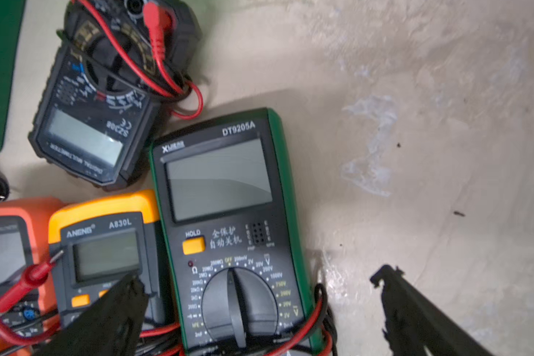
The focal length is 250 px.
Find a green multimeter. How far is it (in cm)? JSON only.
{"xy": [220, 164], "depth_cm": 14.6}
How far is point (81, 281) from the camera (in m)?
0.15
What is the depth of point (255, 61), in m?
0.17
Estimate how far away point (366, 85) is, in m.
0.16
